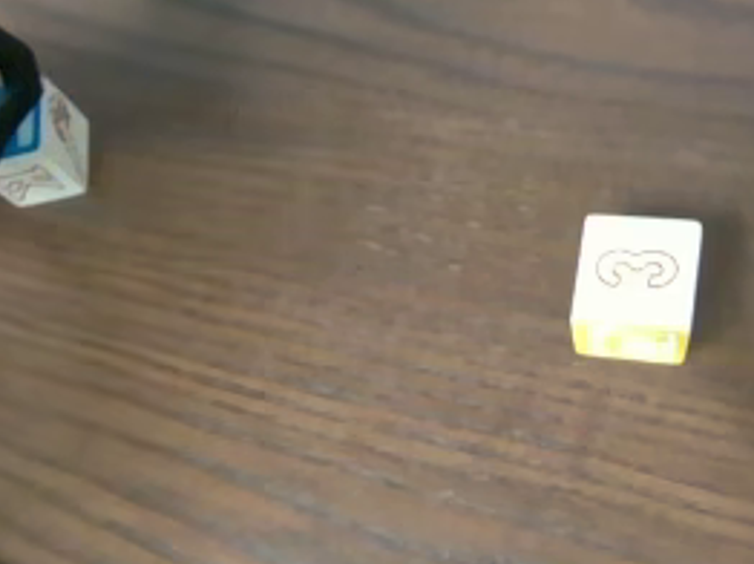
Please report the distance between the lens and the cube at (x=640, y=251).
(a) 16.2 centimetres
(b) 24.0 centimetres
(b) 24.0 centimetres
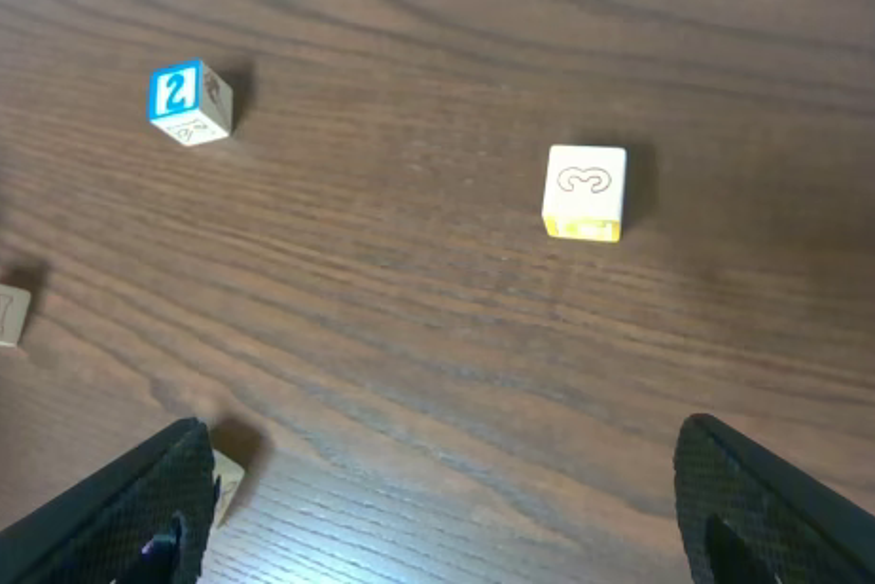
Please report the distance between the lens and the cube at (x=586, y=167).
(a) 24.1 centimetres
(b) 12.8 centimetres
(a) 24.1 centimetres
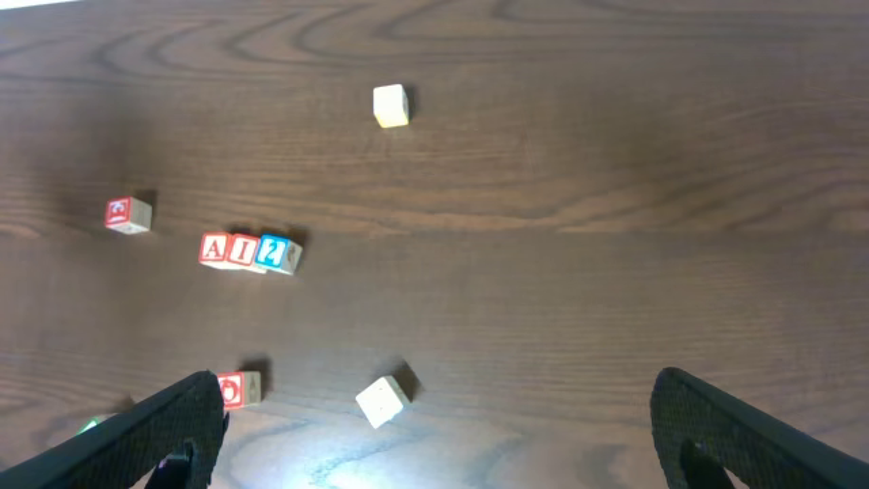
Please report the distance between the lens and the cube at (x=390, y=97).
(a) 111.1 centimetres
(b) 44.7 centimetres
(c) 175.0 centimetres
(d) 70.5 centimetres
(b) 44.7 centimetres
